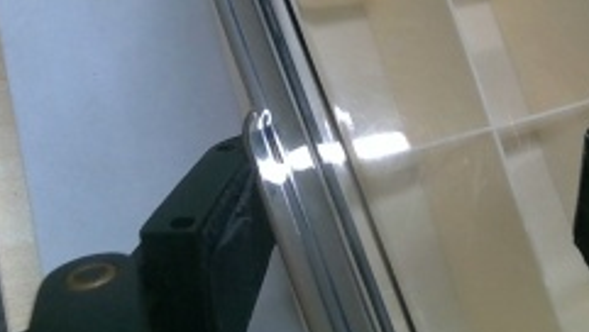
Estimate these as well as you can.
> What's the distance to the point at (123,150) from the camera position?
Estimated at 16.6 centimeters.
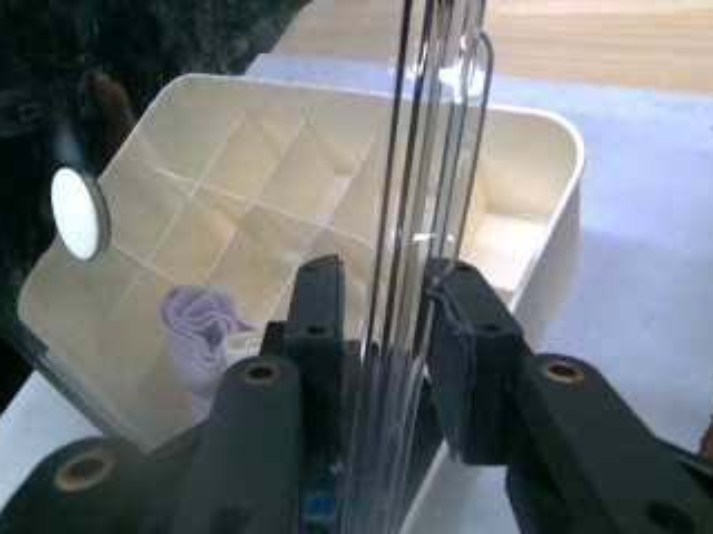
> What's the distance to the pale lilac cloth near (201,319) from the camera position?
Estimated at 22.8 centimeters.
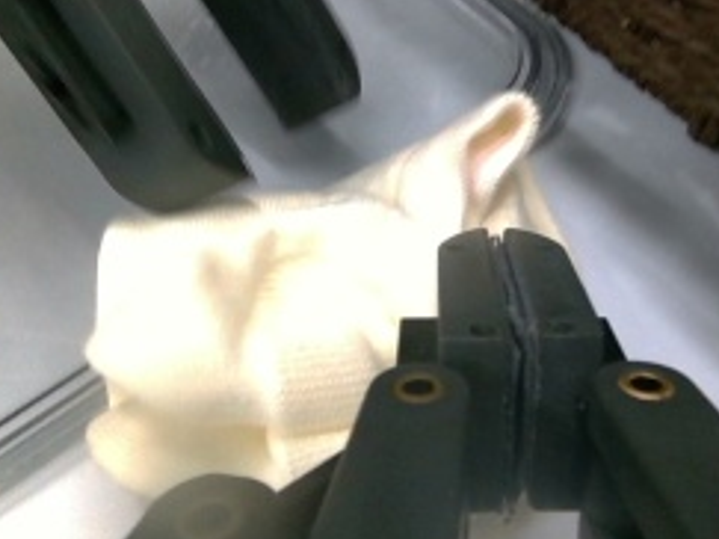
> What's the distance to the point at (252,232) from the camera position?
Estimated at 10.0 centimeters.
